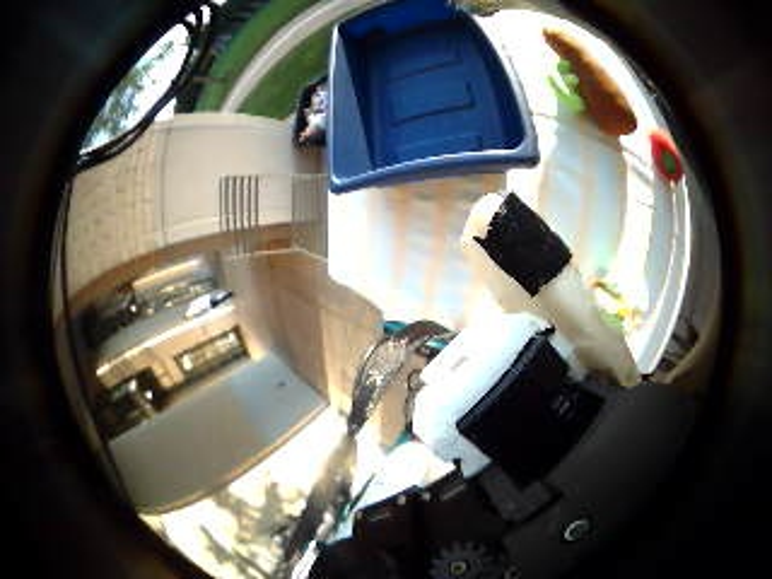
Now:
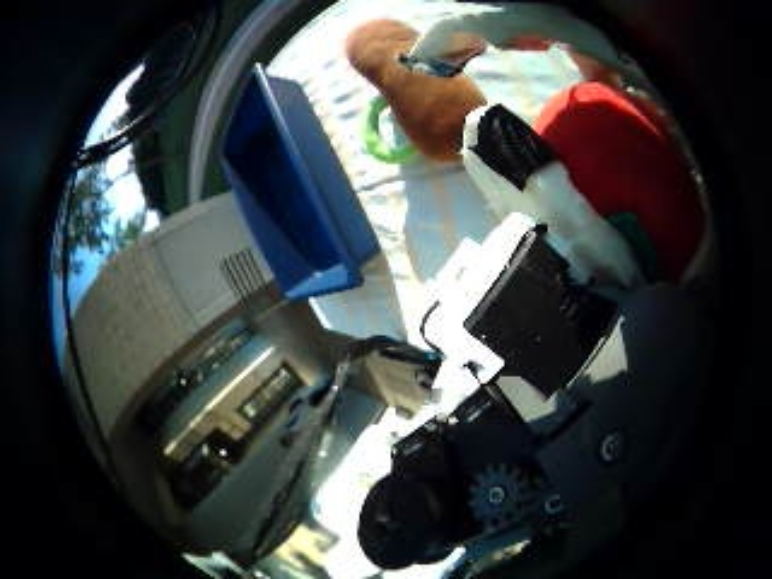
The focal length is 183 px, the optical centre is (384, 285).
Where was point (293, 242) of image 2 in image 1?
[366, 134]
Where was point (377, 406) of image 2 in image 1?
[318, 404]
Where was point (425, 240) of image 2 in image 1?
[565, 182]
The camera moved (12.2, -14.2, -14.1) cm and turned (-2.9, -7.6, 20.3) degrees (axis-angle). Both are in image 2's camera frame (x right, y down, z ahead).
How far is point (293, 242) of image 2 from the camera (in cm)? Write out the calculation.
Match in image 1: (366, 134)
Lens distortion: too large to triangulate
Depth by eye ≈ 38.0 cm
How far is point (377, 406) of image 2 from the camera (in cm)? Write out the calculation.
Match in image 1: (318, 404)
Lens distortion: too large to triangulate
Depth by eye ≈ 309.2 cm
